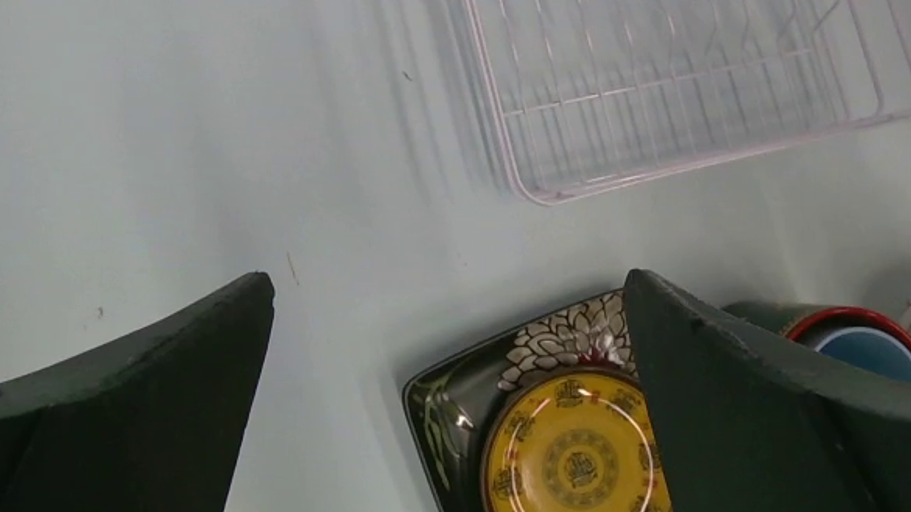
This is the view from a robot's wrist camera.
(1) Out of the rack seen at x=661, y=17 and the square plate seen at x=453, y=400, which is closer to the end effector? Use a full sentence.
Solution: The hand is nearer to either the rack seen at x=661, y=17 or the square plate seen at x=453, y=400, and that one is the square plate.
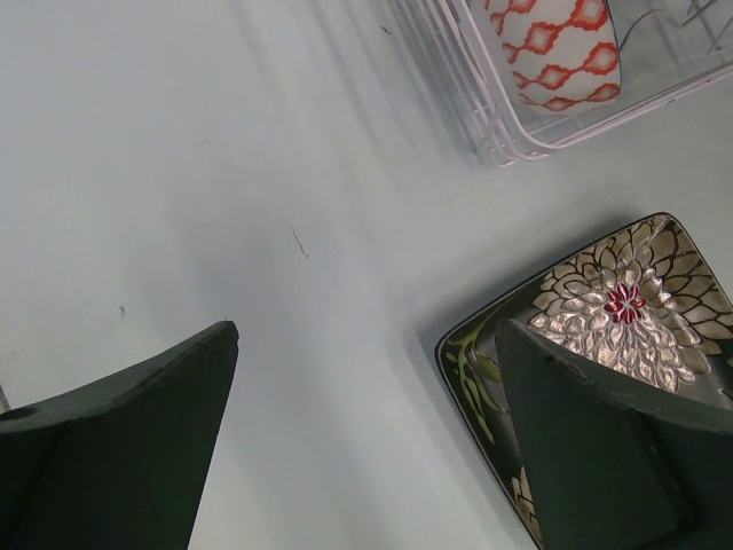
(2) Out of the square plate seen at x=635, y=303 and the dish rack seen at x=670, y=60, which is closer to the end effector? Use a full sentence.
Solution: The hand is nearer to either the square plate seen at x=635, y=303 or the dish rack seen at x=670, y=60, and that one is the square plate.
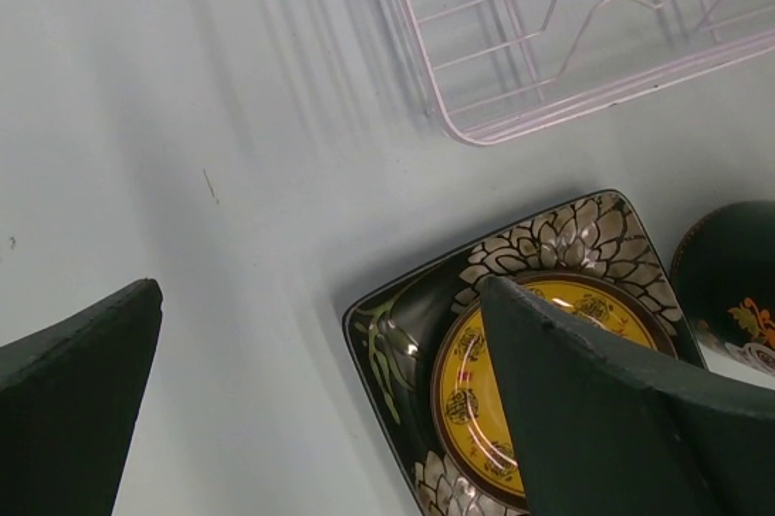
(3) Out of the square plate seen at x=594, y=236 and the rack seen at x=540, y=23, which is closer to the end effector? Use a full sentence.
Solution: The hand is nearer to either the square plate seen at x=594, y=236 or the rack seen at x=540, y=23, and that one is the square plate.
